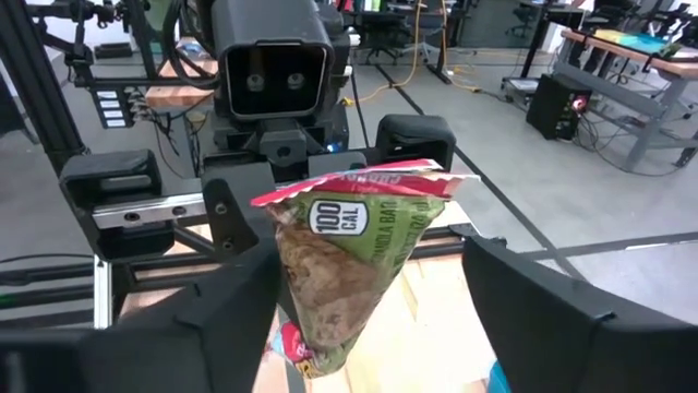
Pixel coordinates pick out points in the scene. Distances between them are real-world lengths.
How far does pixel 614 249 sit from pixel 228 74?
2563mm

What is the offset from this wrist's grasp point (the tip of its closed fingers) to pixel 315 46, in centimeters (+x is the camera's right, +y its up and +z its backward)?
(-2.3, 8.1, -3.9)

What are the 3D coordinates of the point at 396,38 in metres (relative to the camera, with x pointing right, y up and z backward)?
(0.660, 2.064, -4.681)

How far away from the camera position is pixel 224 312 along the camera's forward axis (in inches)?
2.57

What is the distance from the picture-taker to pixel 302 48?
5.80 inches

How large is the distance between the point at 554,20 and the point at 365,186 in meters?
4.399

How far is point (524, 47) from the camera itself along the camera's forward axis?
5606 millimetres

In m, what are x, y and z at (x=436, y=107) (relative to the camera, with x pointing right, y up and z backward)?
(0.967, 0.937, -3.805)

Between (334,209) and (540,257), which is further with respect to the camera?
(540,257)

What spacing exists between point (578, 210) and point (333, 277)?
2789 mm

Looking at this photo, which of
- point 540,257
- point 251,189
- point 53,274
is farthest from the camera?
point 540,257

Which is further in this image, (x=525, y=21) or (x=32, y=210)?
(x=525, y=21)

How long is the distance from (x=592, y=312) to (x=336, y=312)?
2.33 inches

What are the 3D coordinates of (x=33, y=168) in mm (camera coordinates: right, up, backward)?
(-2165, 181, -2426)

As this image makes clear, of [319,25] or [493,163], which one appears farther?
[493,163]

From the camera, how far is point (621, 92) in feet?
9.372

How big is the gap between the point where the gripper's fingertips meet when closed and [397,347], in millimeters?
555

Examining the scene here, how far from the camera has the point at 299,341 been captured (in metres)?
0.130

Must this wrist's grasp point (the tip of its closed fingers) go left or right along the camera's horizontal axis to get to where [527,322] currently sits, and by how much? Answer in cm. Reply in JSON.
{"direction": "right", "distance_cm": 2.9}

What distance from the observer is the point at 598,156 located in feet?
10.011

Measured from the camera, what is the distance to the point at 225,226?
0.516 feet

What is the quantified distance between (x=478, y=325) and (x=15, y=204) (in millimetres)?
2677

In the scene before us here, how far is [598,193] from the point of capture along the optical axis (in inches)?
100.92

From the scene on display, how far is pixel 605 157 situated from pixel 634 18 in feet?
4.116

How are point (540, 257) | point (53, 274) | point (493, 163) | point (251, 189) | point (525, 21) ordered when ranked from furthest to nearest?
point (525, 21)
point (493, 163)
point (540, 257)
point (53, 274)
point (251, 189)

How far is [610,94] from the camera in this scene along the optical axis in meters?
2.942

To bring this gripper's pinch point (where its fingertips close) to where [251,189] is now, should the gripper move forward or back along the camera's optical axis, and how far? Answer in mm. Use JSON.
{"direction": "forward", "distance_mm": 39}
